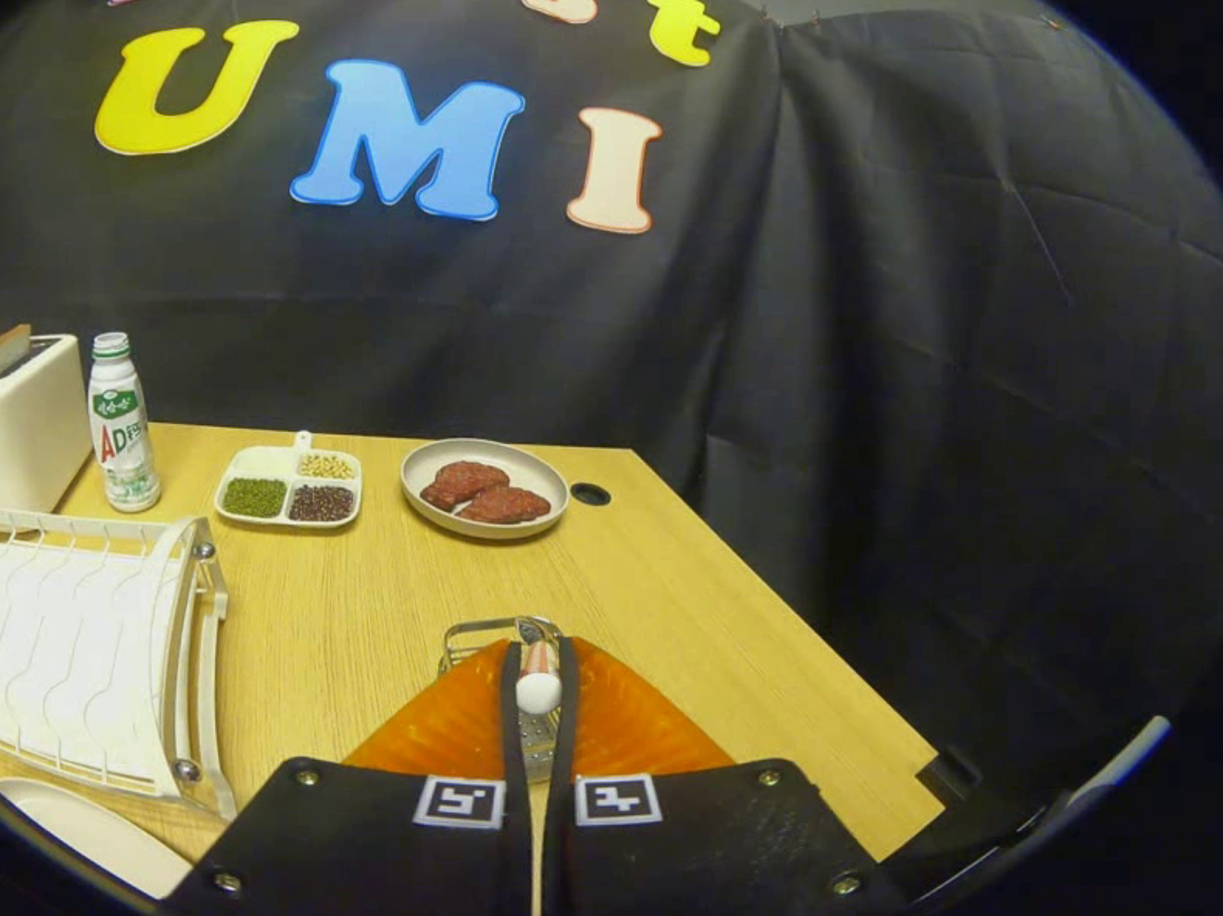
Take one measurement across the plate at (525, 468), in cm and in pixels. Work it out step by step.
Real span: about 20.7 cm
Opposite edges: (402, 468), (564, 509)
Apparent span = sqrt((564 - 402)^2 + (509 - 468)^2) = 167 px
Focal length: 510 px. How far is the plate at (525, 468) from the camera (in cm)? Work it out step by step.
Distance = focal length * real span / apparent span = 510 * 20.7 / 167 = 63.2 cm
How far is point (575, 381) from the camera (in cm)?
95.8
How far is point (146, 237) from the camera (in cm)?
52.4
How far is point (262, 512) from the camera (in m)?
0.45
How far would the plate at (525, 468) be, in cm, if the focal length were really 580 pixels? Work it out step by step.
Distance = focal length * real span / apparent span = 580 * 20.7 / 167 = 71.9 cm
